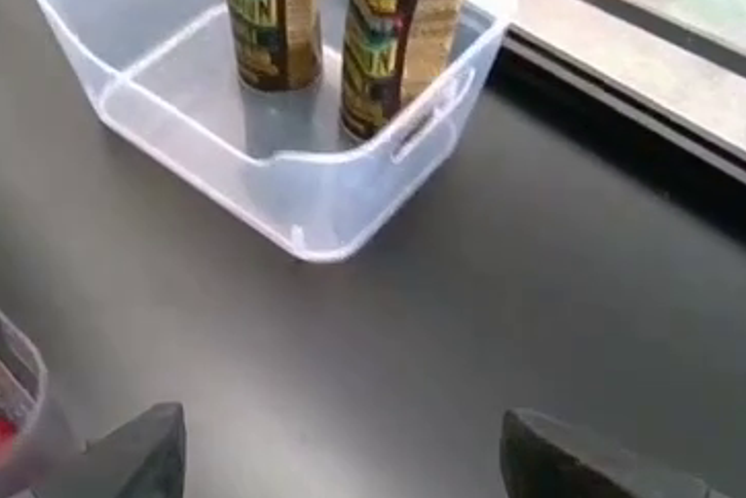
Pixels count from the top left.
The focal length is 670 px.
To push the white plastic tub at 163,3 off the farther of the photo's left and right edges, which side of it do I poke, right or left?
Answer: left
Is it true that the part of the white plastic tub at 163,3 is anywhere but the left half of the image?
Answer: no
